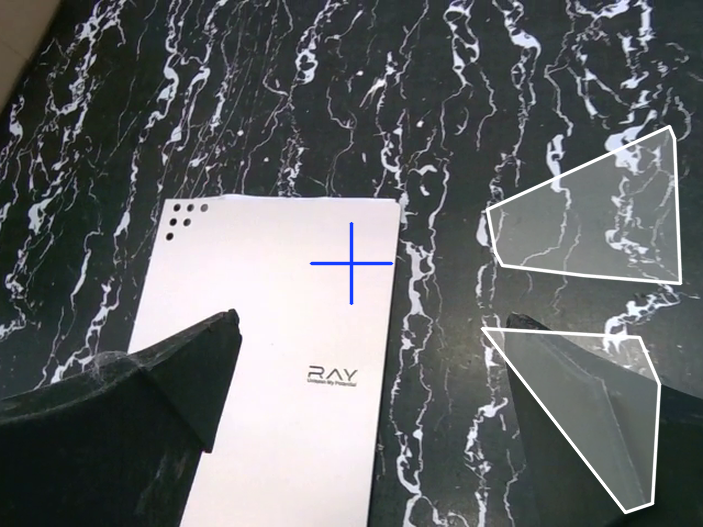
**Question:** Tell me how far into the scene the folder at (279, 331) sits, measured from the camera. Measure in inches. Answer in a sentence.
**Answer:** The estimated depth of the folder at (279, 331) from the camera is 16.3 inches.

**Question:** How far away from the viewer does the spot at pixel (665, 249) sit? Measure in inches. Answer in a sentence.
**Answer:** The depth at the spot at pixel (665, 249) is 13.0 inches.

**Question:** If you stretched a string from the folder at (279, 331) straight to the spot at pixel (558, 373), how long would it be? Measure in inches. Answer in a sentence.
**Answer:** The distance separating the folder at (279, 331) and the spot at pixel (558, 373) is roughly 13.2 inches.

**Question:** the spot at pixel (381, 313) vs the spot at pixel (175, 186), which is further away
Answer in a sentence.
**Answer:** In terms of distance to the camera, between the spot at pixel (381, 313) and the spot at pixel (175, 186) the larger belongs to the spot at pixel (175, 186).

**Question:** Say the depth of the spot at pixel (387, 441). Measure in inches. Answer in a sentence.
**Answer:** The camera's distance to the spot at pixel (387, 441) comes out to 14.2 inches.

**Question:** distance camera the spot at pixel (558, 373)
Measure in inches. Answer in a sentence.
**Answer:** In camera coordinates, the spot at pixel (558, 373) has a depth of 3.8 inches.

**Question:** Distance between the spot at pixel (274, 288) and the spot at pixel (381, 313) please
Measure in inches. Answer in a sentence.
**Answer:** The vector from the spot at pixel (274, 288) to the spot at pixel (381, 313) has a length of 4.1 inches.

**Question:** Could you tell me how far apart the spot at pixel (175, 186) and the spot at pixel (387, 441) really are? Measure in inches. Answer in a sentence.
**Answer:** The actual distance between the spot at pixel (175, 186) and the spot at pixel (387, 441) is close to 13.2 inches.

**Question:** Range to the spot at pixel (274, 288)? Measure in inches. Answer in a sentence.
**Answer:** Along the camera's viewing axis, the spot at pixel (274, 288) is 16.9 inches out.

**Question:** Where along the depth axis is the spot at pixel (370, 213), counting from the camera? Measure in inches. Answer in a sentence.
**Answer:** Along the camera's viewing axis, the spot at pixel (370, 213) is 16.6 inches out.

